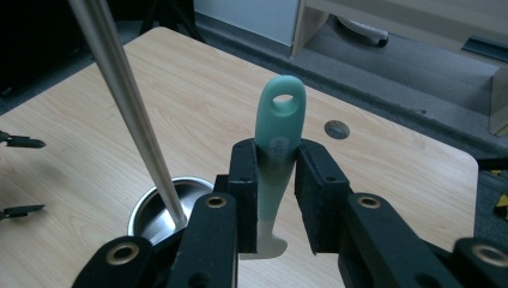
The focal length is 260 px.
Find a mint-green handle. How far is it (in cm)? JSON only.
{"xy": [280, 114], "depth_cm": 9.2}
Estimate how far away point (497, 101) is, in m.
1.41
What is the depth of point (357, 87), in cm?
152.2
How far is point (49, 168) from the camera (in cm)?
42.7
